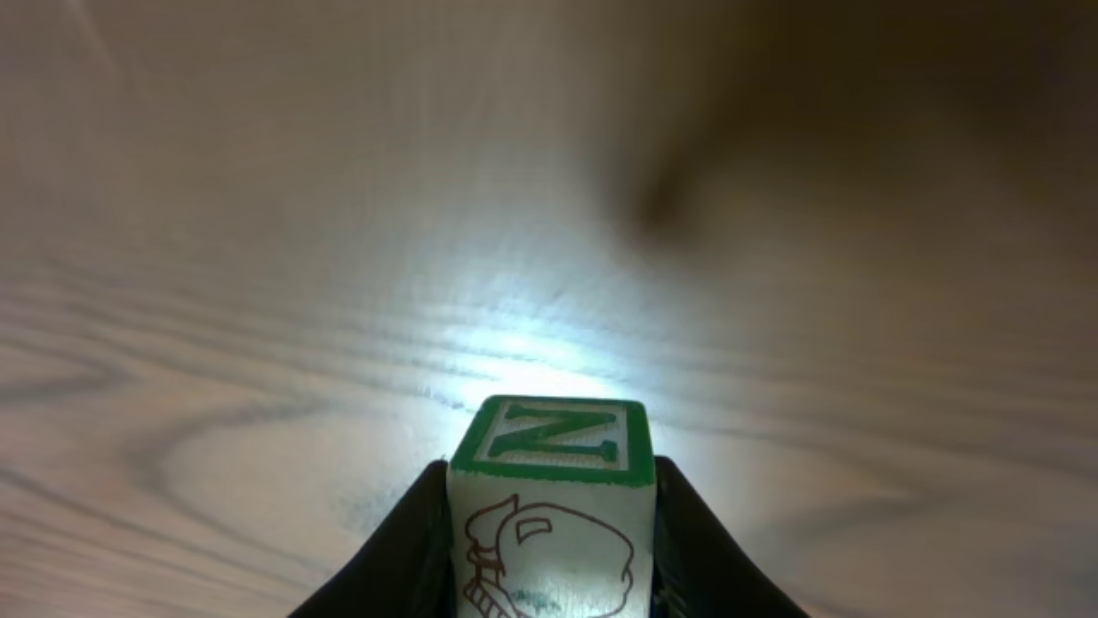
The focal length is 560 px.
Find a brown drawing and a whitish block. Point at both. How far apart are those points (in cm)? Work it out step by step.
Brown drawing: pixel (524, 522), depth ≈ 8.4 cm
Whitish block: pixel (551, 483), depth ≈ 8.2 cm
Offset across the image ≈ 0.8 cm
Depth offset = 8.4 - 8.2 = 0.2 cm
Distance = √(offset across the image² + depth offset²) = √(0.8² + 0.2²) = 0.8 cm
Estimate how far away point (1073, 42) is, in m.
0.124
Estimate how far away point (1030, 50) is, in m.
0.126
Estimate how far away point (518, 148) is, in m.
0.154
